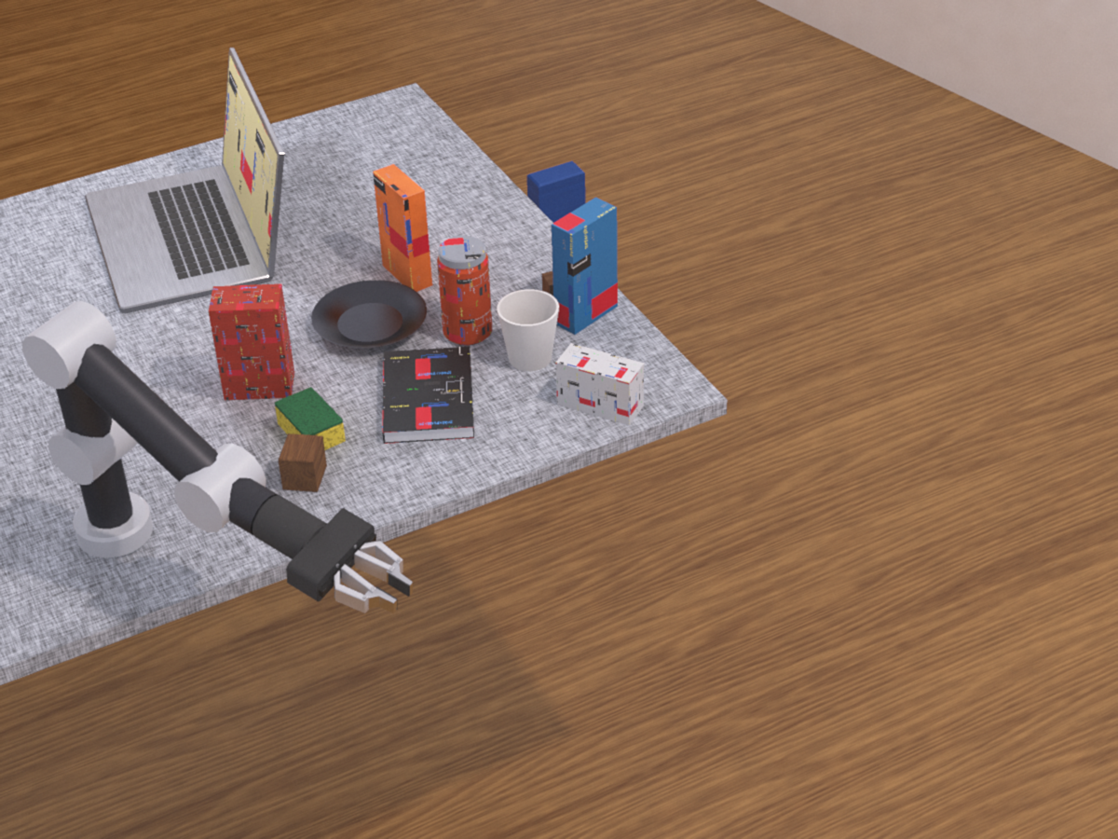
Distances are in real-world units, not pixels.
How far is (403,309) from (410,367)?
16.0cm

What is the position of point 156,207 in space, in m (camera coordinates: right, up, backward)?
(-0.649, 0.342, -3.019)

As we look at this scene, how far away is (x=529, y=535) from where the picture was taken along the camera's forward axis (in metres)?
3.788

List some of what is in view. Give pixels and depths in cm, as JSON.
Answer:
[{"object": "box", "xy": [402, 227], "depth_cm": 277.2}, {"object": "block", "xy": [302, 462], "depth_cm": 246.1}]

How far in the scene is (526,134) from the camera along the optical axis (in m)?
4.997

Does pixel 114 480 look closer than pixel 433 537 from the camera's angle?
Yes

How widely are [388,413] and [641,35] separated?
3062 mm

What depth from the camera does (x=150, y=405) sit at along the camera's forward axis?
222.2cm

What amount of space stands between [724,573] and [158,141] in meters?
2.197

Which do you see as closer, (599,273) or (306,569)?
(306,569)

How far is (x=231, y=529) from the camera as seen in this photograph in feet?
8.013

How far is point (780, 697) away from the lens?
3.435 metres

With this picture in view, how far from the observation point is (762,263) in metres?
4.507

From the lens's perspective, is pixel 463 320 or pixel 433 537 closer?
pixel 463 320

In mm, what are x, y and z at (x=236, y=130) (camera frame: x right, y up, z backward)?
(-516, 462, -2994)

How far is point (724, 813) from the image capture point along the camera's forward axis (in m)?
3.234

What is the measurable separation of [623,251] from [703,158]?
1.543 feet

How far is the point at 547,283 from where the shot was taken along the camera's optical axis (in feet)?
9.175
